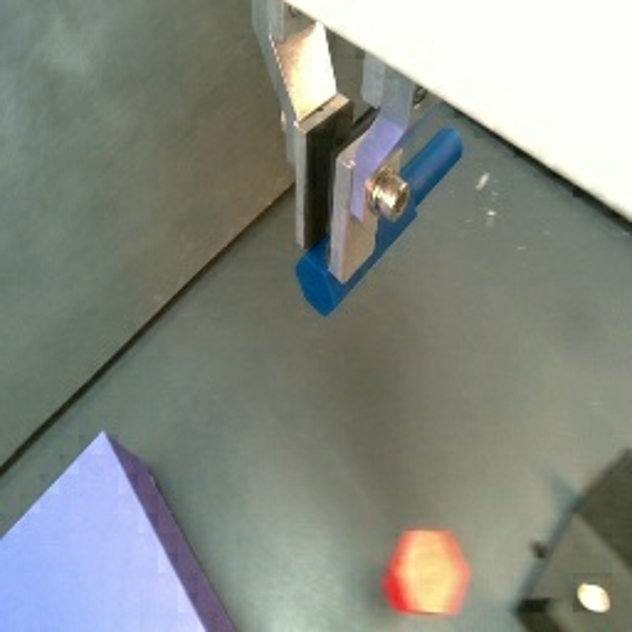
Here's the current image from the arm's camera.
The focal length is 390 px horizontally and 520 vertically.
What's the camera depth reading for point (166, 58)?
11.3 inches

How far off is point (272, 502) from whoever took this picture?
9.8 inches

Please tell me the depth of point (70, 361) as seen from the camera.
11.0 inches

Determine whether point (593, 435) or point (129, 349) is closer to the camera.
point (593, 435)

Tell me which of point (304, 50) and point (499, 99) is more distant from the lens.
point (304, 50)

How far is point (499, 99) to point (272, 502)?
8.9 inches

